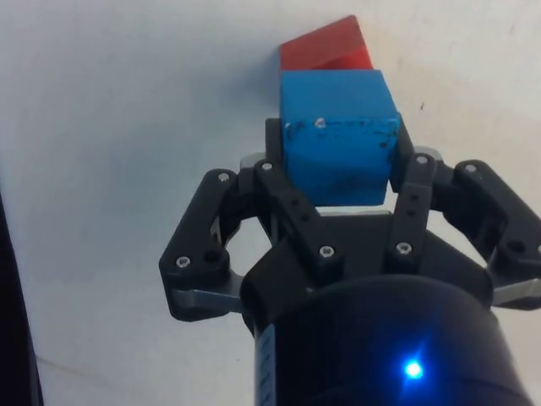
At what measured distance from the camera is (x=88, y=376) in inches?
21.46

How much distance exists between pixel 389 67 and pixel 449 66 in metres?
0.04

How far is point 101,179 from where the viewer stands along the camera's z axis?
38.8 centimetres

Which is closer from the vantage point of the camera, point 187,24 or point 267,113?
point 187,24

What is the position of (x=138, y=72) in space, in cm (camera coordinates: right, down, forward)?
(-8.7, -9.1, 33.5)

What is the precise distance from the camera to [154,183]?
0.39 m

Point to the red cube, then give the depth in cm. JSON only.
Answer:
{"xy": [325, 46], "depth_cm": 29.3}

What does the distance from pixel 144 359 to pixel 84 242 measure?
0.16 meters

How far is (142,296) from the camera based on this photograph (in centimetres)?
46.8

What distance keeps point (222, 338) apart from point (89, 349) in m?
0.14

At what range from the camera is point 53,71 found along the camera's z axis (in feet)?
1.10

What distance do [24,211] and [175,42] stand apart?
190mm

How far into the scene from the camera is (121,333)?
50.1cm

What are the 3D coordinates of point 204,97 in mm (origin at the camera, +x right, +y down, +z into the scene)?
(-46, -77, 346)

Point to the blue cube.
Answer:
(338,136)

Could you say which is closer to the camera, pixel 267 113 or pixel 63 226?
pixel 267 113

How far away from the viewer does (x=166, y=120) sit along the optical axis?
35.6cm

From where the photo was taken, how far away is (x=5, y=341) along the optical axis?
486 mm
